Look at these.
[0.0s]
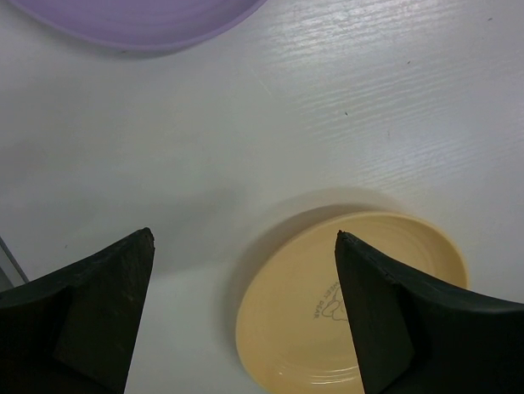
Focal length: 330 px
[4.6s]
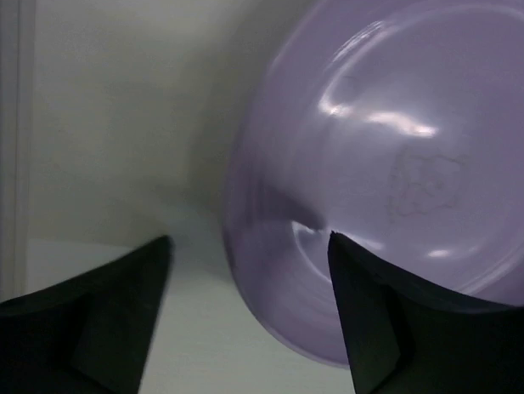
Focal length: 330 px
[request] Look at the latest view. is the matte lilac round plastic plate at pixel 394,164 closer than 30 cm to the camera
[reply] Yep.
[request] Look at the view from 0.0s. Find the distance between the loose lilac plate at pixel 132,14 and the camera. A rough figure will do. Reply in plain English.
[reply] Seen from the camera, the loose lilac plate at pixel 132,14 lies at a depth of 19 cm.
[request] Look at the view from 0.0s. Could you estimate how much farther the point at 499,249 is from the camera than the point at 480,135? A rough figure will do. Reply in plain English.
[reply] The point at 499,249 sits deeper in the scene than the point at 480,135, by 4 cm.
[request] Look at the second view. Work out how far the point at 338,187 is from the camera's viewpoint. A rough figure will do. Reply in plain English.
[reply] The camera is separated from the point at 338,187 by 14 cm.
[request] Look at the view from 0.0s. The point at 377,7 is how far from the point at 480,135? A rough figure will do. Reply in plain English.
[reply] distance from the point at 480,135 to the point at 377,7 is roughly 13 cm
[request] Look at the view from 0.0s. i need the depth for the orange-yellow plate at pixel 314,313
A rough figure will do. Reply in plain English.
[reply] Looking through the camera, the orange-yellow plate at pixel 314,313 is about 29 cm away.
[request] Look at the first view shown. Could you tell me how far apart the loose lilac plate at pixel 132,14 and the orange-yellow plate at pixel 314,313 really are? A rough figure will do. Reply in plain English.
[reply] The Euclidean distance from the loose lilac plate at pixel 132,14 to the orange-yellow plate at pixel 314,313 measures 26 cm.
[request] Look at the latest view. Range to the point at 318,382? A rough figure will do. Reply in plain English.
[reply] The z-distance from the camera to the point at 318,382 is 21 cm.
